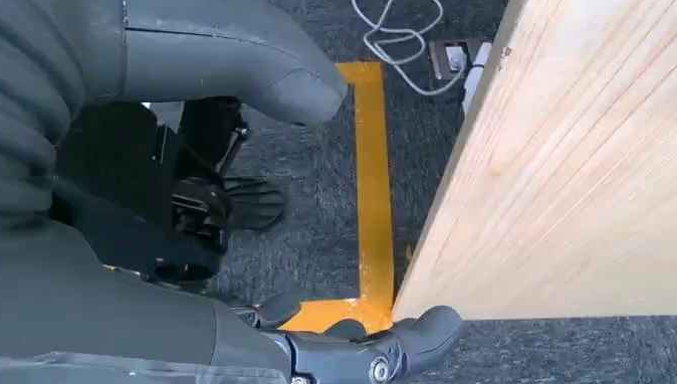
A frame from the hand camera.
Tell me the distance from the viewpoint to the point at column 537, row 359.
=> 692 mm
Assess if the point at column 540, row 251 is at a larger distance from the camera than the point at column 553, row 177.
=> yes
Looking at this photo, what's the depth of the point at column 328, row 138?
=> 915 mm
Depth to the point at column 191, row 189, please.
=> 346 mm
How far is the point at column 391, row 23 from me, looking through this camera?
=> 1079 mm
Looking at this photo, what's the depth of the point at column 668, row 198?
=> 331 mm
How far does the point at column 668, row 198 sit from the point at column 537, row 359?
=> 457 mm
